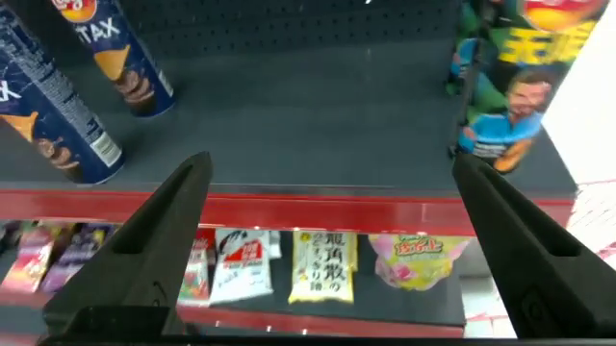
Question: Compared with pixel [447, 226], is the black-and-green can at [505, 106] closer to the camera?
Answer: yes

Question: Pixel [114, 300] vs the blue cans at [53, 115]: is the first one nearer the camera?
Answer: yes

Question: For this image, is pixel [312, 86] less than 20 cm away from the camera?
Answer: no

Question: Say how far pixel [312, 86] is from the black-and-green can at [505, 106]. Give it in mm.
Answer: 246 mm

